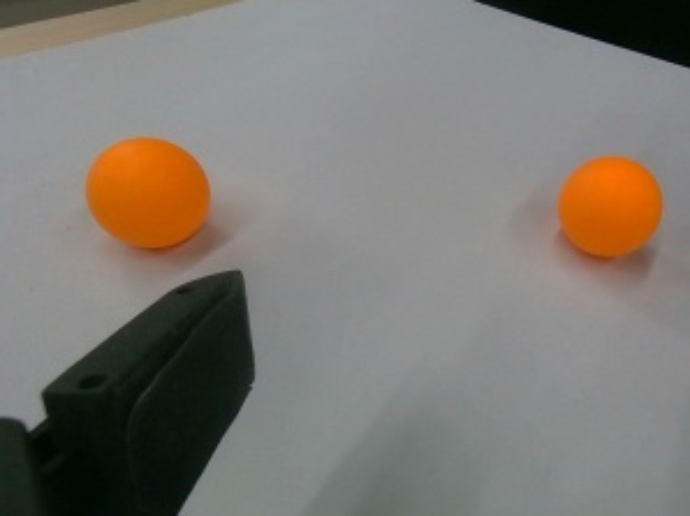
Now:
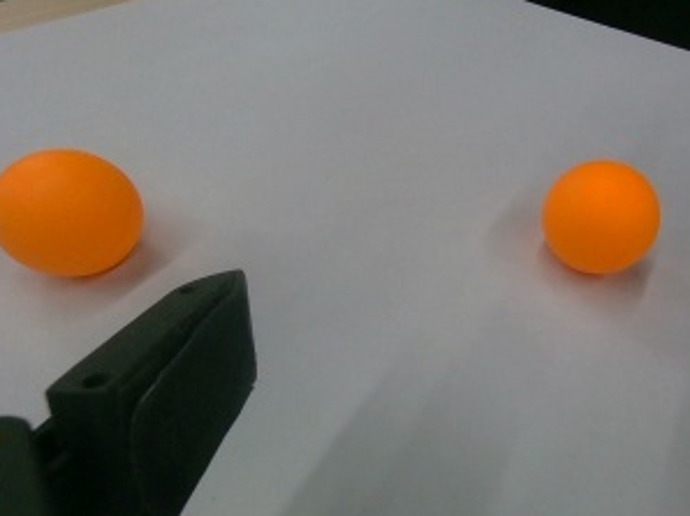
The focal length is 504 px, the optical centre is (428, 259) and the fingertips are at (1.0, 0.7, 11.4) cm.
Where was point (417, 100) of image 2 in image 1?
[443, 106]
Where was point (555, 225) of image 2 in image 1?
[570, 213]
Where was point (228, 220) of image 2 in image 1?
[279, 206]
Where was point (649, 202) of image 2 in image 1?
[654, 194]
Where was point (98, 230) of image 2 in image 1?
[176, 206]
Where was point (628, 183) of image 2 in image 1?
[635, 177]
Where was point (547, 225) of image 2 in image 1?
[563, 213]
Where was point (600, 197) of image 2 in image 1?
[610, 189]
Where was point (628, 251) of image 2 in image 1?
[635, 236]
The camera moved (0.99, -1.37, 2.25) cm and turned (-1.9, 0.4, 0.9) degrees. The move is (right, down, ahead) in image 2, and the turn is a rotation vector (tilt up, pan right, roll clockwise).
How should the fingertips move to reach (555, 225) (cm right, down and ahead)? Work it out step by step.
Match in image 1: (570, 213)
Lens distortion: small
With the camera's turn undone = (570, 213) rotated by (1.9, -0.4, -0.9) degrees = (566, 194)
Shift in y = 194 - 225 = -31 px
Pixels from centre = 194 - 259 = -65 px
Depth = (focal length * move down - pixels from centre * move ahead) / shift = (504 * (-1.37) - (-65) * 2.25) / (-31) = (-690.48 - (-146.25)) / (-31) = -544.23 / (-31) = 17.6 cm
Right of the camera = (x - centre x) * depth / focal length = (555 - 428) * 17.6 / 504 = 4.4 cm
Down from the camera = (y - centre y) * depth / focal length = (225 - 259) * 17.6 / 504 = -1.2 cm
From the fingertips = (right, down, depth) - fingertips = (4.4, -1.2, 17.6) - (1.0, 0.7, 11.4) = (3.4, -1.9, 6.2) cm
If I closed now, would that point be between the fingertips? no
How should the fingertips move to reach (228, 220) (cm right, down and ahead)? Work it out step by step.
Match in image 1: (279, 206)
Lens distortion: small
With the camera's turn undone = (279, 206) rotated by (1.9, -0.4, -0.9) degrees = (274, 191)
Shift in x = 274 - 228 = 46 px
Pixels from centre = 274 - 428 = -154 px
Depth = (focal length * move right - pixels from centre * move ahead) / shift = (504 * 0.99 - (-154) * 2.25) / 46 = (498.96 - (-346.5)) / 46 = 845.46 / 46 = 18.4 cm
Right of the camera = (x - centre x) * depth / focal length = (228 - 428) * 18.4 / 504 = -7.3 cm
Down from the camera = (y - centre y) * depth / focal length = (220 - 259) * 18.4 / 504 = -1.4 cm
From the fingertips = (right, down, depth) - fingertips = (-7.3, -1.4, 18.4) - (1.0, 0.7, 11.4) = (-8.3, -2.1, 7.0) cm
If I closed now, would that point be between the fingertips? no
